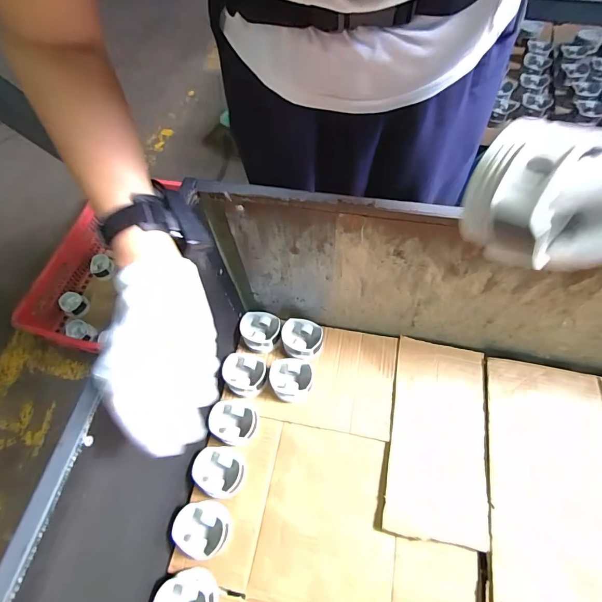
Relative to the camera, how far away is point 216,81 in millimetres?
1702

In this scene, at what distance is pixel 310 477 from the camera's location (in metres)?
0.61

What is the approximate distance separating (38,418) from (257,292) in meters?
0.77

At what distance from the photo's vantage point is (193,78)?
1.66m

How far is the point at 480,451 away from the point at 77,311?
45.10 inches

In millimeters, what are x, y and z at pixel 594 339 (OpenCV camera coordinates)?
(473, 62, 588)

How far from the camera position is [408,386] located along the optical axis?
0.66 m

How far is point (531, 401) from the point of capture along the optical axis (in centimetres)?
64.1

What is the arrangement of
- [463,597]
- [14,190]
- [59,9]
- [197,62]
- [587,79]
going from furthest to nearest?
[197,62]
[14,190]
[587,79]
[463,597]
[59,9]

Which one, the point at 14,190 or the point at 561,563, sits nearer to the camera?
the point at 561,563

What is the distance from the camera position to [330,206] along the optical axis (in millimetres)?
445

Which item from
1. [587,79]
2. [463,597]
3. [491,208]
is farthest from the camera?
[587,79]

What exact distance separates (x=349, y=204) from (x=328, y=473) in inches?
17.31

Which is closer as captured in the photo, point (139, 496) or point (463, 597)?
point (139, 496)

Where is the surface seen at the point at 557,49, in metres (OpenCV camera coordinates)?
(0.770, -0.756, 1.094)

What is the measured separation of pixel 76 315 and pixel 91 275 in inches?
6.20

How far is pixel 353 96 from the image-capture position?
0.38 meters

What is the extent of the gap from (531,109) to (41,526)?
4.228ft

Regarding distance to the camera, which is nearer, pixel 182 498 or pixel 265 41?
pixel 265 41

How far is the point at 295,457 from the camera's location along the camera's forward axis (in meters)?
0.62

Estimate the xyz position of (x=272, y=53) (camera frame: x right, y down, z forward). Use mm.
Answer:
(-29, -249, 368)

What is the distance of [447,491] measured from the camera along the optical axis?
583 millimetres

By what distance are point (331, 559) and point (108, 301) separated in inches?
38.45
